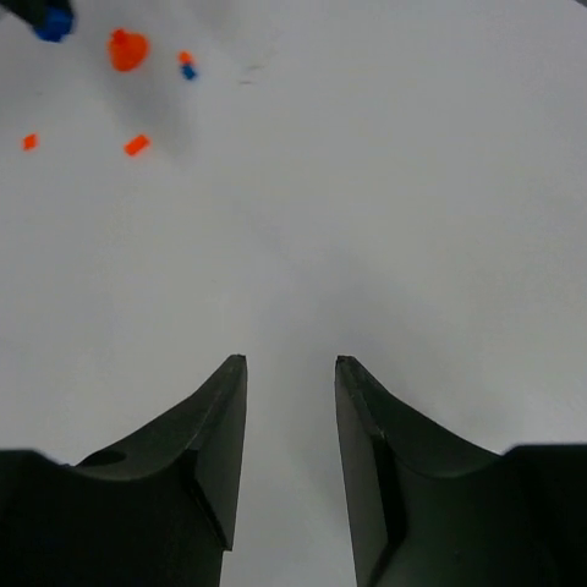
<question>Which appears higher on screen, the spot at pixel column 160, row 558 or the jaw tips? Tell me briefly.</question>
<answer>The jaw tips are higher in the image.</answer>
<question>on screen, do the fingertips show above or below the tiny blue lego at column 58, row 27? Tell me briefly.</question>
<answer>In the photo, the fingertips are below the tiny blue lego at column 58, row 27.</answer>
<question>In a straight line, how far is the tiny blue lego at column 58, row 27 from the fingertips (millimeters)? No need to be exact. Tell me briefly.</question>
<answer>The tiny blue lego at column 58, row 27 is 254mm away.</answer>
